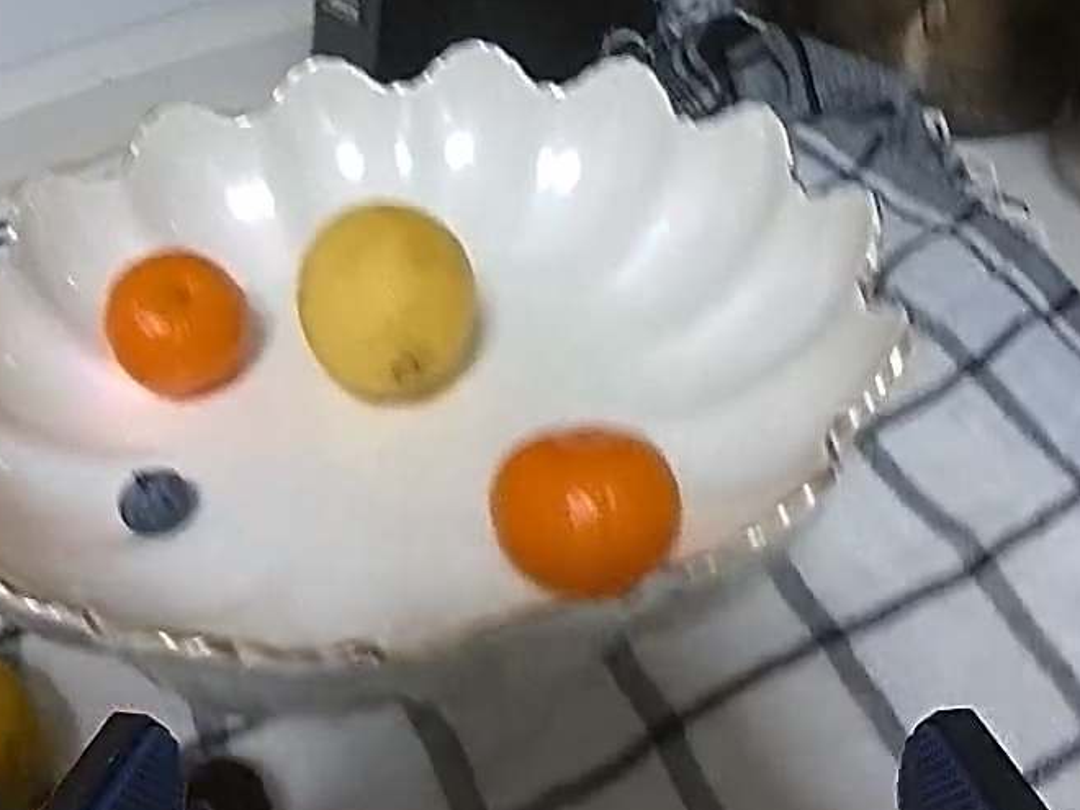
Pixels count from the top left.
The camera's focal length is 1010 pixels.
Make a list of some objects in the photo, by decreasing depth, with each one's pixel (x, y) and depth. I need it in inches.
- yellow lemon: [387, 298], 11.3 in
- blueberry: [157, 501], 10.6 in

